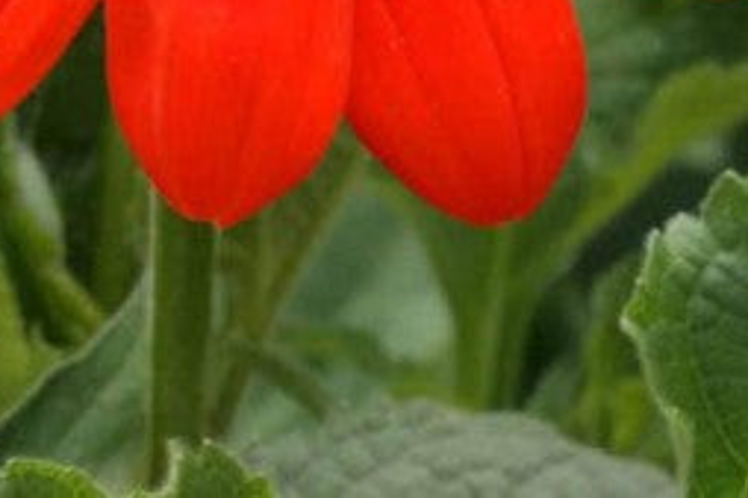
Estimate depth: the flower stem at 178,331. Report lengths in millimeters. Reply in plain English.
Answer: Seen from the camera, the flower stem at 178,331 lies at a depth of 293 millimetres.
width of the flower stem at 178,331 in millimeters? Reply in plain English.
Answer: The flower stem at 178,331 is roughly 3 millimetres across.
